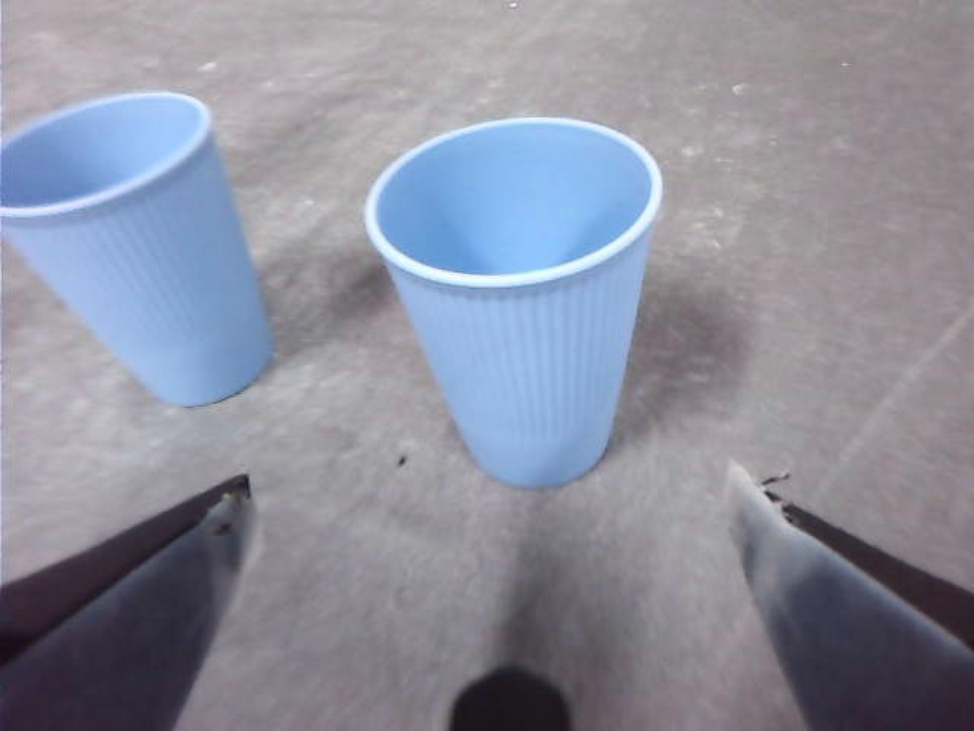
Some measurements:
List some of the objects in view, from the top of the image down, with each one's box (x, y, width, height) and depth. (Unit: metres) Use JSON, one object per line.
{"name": "light blue cup", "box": [0, 93, 272, 314], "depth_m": 0.219}
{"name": "light blue cup", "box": [365, 119, 297, 368], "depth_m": 0.246}

